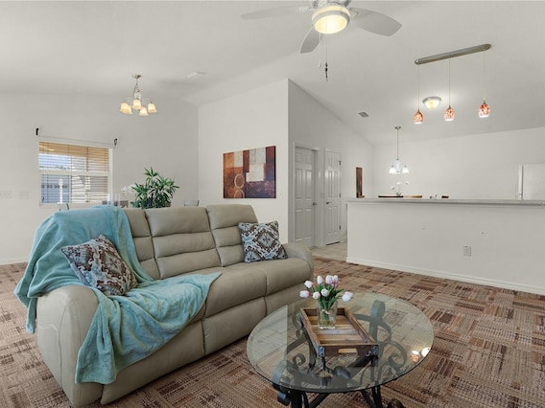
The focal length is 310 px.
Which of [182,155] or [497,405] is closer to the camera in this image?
[497,405]

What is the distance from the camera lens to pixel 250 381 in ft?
6.10

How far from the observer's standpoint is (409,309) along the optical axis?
6.47 ft

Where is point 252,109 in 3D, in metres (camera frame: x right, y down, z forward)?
(-0.38, -1.80, 5.96)

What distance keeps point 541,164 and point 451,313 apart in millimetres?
5363

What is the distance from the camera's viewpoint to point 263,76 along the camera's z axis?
532 cm

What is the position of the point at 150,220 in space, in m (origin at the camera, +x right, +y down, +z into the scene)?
(-1.03, 0.14, 2.60)

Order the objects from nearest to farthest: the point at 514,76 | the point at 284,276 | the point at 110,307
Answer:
the point at 110,307, the point at 284,276, the point at 514,76

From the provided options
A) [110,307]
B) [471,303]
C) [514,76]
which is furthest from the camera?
[514,76]

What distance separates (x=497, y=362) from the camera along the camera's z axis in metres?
2.08

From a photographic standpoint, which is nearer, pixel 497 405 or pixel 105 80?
pixel 497 405

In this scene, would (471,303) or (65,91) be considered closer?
(471,303)

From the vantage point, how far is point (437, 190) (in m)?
7.79

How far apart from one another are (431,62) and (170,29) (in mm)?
3642

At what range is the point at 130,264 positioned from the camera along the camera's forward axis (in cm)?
227

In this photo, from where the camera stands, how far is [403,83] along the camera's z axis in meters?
5.25

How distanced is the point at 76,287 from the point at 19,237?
168 inches

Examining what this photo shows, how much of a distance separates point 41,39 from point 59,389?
335 centimetres

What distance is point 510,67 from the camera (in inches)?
177

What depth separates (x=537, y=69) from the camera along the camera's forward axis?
446 cm

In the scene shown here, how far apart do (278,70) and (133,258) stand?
396 cm

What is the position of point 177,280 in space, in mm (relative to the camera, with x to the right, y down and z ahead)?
(-698, 562, 2290)

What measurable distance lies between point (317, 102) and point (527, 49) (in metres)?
3.23
